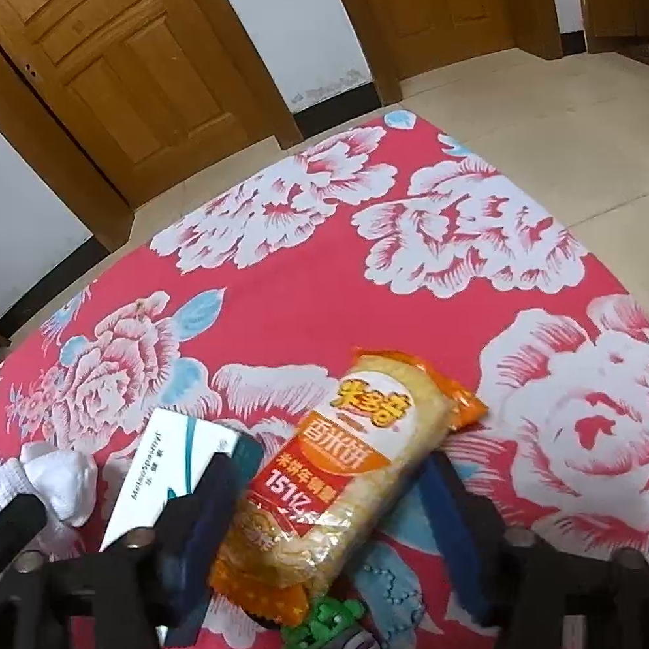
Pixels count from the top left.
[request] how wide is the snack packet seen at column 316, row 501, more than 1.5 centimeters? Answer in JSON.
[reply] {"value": true}
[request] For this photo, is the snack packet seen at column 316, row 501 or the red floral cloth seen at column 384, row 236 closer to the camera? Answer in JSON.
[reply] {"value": "snack packet"}
